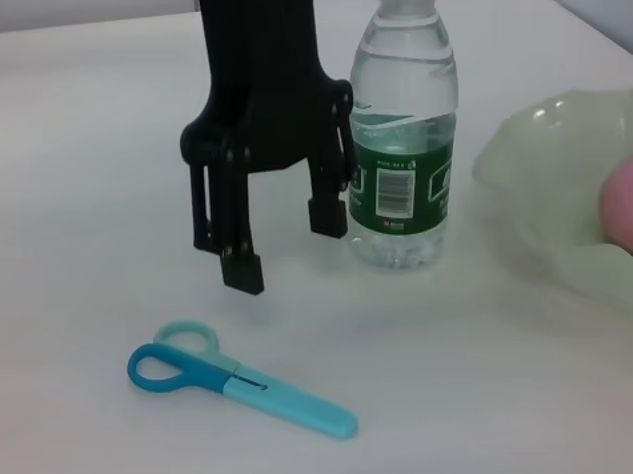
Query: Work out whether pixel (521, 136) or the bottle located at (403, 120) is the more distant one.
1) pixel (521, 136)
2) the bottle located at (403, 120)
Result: 1
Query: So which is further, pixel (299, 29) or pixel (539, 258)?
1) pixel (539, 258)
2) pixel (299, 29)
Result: 1
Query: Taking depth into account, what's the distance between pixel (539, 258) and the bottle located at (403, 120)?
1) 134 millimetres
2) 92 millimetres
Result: 1
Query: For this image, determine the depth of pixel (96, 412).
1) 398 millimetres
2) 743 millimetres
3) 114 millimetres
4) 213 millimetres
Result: 1
